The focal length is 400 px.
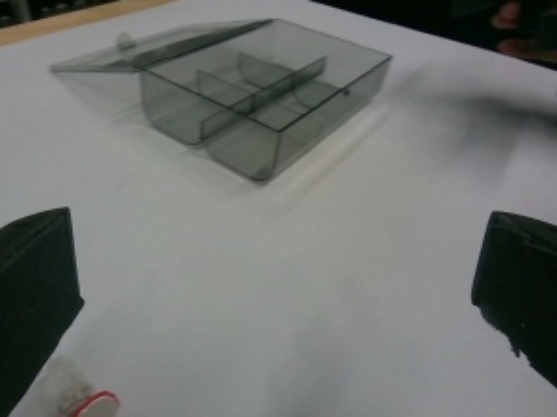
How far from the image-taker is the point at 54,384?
0.15m

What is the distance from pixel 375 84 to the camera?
0.37 m

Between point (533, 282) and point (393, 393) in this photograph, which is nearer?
point (533, 282)

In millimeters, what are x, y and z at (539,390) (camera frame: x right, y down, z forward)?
(116, 82, 194)

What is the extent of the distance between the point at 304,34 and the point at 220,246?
10.18 inches

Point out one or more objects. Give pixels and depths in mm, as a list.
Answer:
- box [265, 97]: 328 mm

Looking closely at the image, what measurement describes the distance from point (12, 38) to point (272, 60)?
285mm

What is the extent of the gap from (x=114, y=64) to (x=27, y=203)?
0.662 ft

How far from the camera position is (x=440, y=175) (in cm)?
31.5

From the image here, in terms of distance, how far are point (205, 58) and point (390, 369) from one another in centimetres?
27.3

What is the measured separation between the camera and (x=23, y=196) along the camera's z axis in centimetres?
22.9

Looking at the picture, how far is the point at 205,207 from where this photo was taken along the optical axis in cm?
24.8

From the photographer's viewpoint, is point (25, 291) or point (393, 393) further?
point (393, 393)

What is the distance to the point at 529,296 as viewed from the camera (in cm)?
7.7

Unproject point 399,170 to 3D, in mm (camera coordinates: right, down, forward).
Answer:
(89, -28, 312)

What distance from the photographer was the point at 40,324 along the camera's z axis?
7.0cm

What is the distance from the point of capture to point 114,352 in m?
0.17

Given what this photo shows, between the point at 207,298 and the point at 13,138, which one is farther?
the point at 13,138
